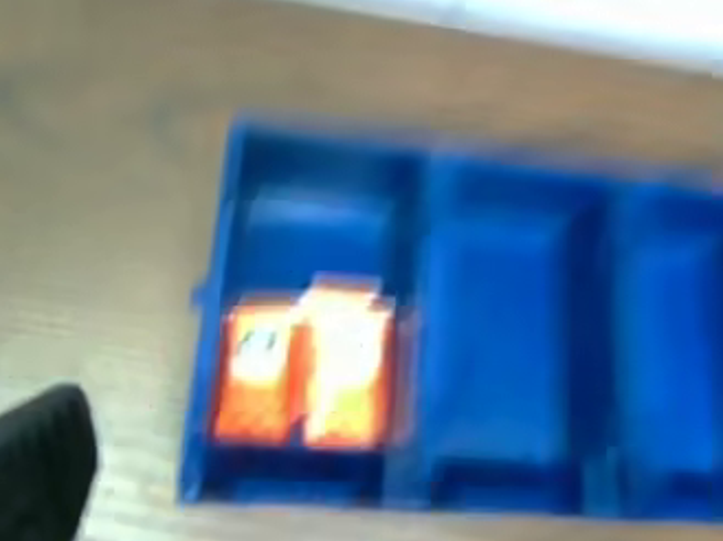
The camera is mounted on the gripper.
### Along the line the hand is pointing, how far ahead of the fingertips does the tray @ (706, 330) lie?
28 cm

### Which way is the tray @ (706, 330) from the fingertips, left or right, and how far?
Right 16 cm

